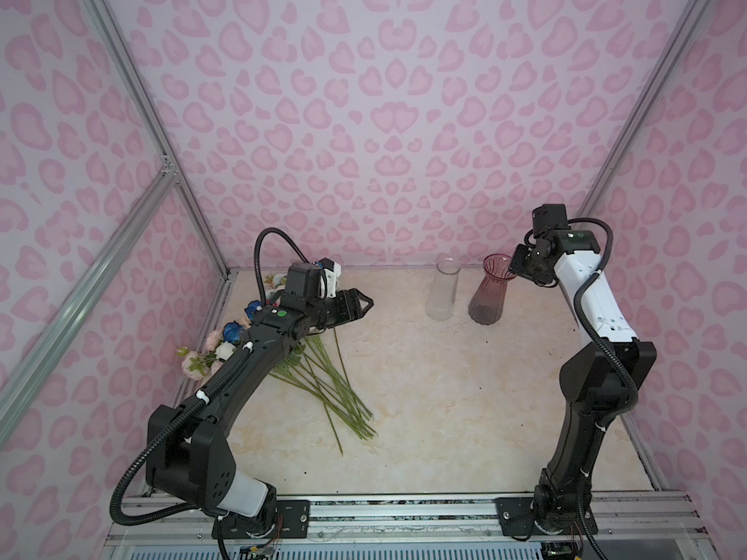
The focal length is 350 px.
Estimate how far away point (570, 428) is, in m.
0.609
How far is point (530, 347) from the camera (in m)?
1.040
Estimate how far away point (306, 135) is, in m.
0.920
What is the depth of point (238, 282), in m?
1.212
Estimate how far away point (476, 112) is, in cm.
88.3
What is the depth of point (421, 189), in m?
1.040
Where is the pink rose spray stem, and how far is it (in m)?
(310, 367), 0.967 m
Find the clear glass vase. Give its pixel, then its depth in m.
(440, 304), 1.091 m
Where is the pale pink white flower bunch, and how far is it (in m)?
(211, 361), 0.953 m
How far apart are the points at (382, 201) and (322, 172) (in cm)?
19.7
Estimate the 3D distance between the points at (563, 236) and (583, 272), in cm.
8.2
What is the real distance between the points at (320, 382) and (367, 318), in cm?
26.1
